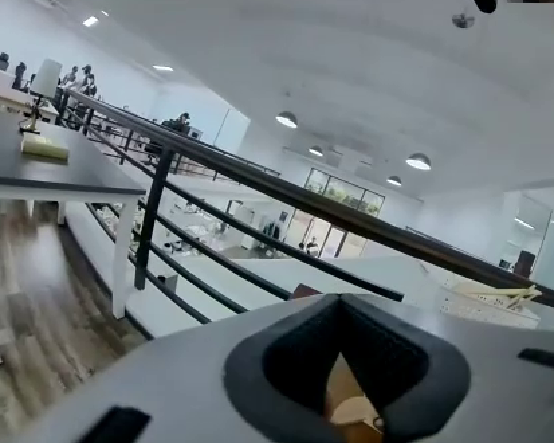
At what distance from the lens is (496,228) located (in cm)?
204.8

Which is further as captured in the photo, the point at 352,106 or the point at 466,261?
the point at 352,106

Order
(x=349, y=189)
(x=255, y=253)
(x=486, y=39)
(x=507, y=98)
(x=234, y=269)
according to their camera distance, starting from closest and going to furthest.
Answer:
(x=234, y=269) → (x=486, y=39) → (x=507, y=98) → (x=349, y=189) → (x=255, y=253)

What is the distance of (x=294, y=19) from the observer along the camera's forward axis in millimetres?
2616

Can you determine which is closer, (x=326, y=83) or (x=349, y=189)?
(x=326, y=83)

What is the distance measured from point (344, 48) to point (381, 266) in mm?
3753

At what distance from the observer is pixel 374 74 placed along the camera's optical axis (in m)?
3.023

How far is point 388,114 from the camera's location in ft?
13.193

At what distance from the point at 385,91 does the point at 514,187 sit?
3134 mm

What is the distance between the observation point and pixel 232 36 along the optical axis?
3.464 meters

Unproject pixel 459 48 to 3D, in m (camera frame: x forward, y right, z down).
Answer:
(1.432, 2.329, -2.379)

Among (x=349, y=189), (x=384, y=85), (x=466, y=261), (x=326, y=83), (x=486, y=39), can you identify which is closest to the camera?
(x=466, y=261)

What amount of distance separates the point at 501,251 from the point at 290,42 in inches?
220.68

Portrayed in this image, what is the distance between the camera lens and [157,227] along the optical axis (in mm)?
5068

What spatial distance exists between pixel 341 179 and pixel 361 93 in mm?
3240

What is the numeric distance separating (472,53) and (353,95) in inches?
114.75

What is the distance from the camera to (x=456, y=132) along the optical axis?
3070 mm

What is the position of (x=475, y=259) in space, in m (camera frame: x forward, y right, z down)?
(0.500, 0.682, 0.163)

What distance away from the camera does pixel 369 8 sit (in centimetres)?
171.3

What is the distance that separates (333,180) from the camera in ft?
21.952

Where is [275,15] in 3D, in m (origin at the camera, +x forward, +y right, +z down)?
(2.670, -0.293, -3.634)

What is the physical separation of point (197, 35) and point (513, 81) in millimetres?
5713
